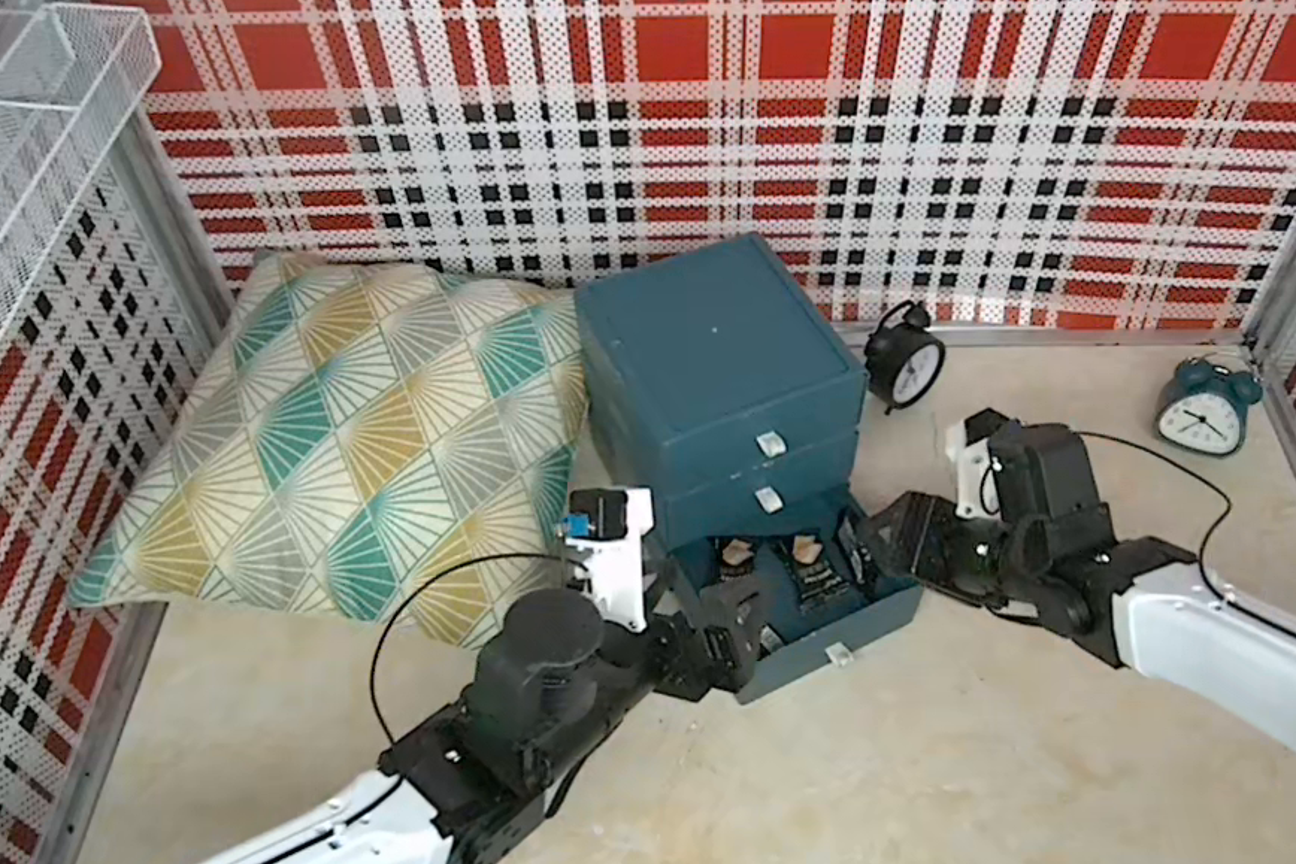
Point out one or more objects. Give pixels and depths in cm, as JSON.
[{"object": "black alarm clock", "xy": [904, 357], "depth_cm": 112.3}, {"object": "teal alarm clock", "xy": [1205, 406], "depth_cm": 109.2}]
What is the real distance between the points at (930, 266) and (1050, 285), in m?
0.141
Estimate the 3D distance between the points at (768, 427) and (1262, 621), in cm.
40.4
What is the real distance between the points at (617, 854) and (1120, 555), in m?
0.459
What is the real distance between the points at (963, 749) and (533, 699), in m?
0.476
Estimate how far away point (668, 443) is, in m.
0.860
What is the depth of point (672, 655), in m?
0.701
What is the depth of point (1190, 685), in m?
0.612
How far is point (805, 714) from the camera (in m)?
0.955
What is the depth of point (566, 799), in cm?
69.7
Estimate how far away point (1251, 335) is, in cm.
126.7
